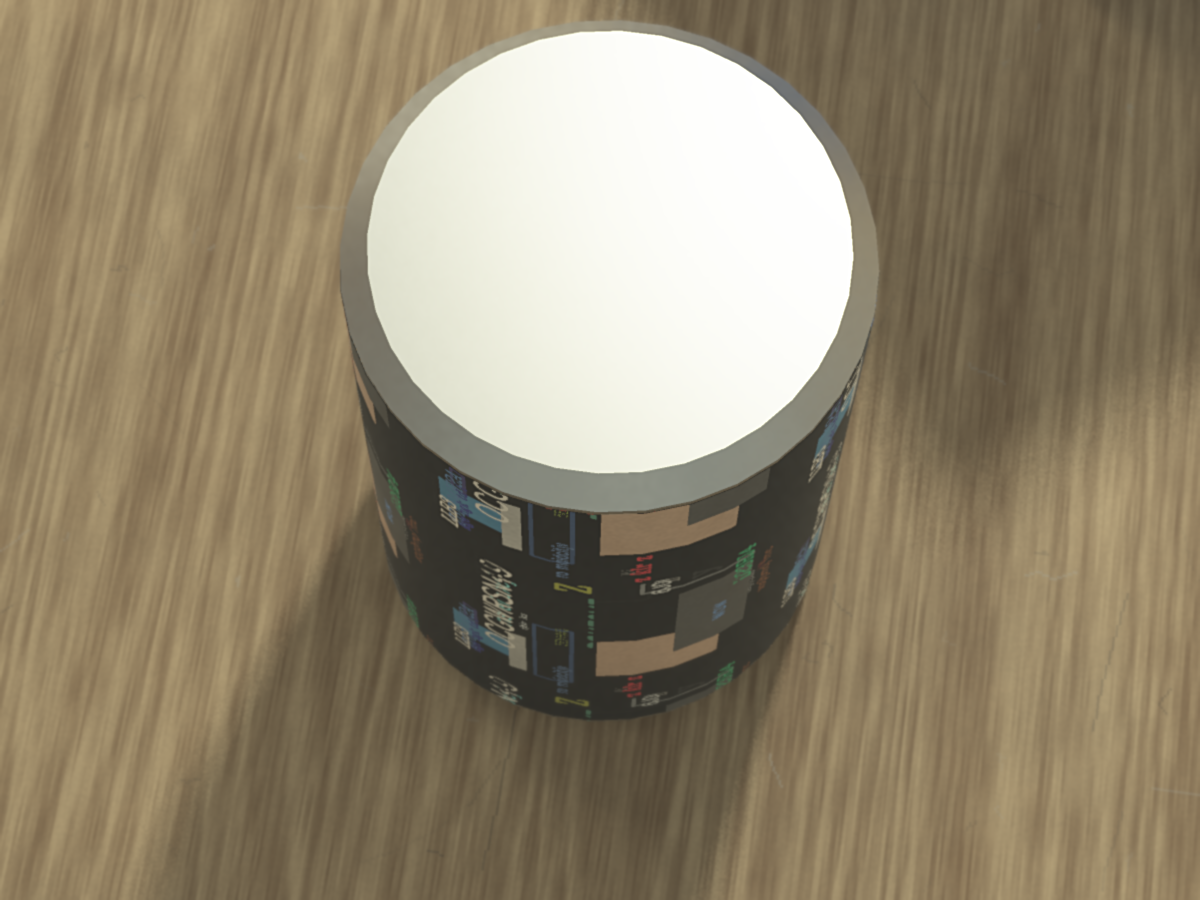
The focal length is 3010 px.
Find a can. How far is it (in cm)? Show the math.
Position in the image: (606, 359)
Endpoints: (361, 412), (872, 324)
Apparent span = sqrt((872 - 361)^2 + (412 - 324)^2) = 519 px
Real span ≈ 7.3 cm
Depth = focal length * real span / apparent span = 3010 * 7.3 / 519 = 42.3 cm
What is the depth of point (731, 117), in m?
0.417
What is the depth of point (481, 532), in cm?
42.1
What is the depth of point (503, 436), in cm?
39.9
